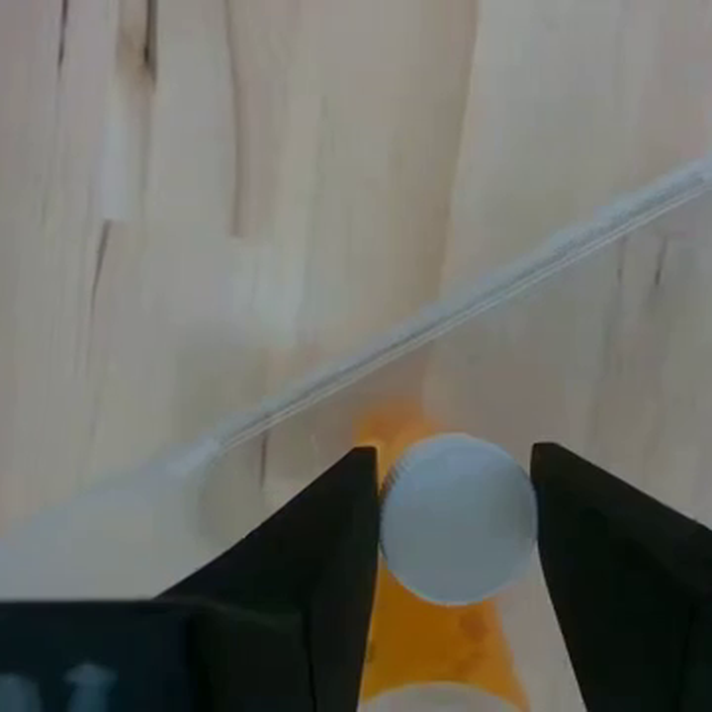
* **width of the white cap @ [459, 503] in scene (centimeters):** 2.2
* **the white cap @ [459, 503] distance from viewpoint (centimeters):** 9.1
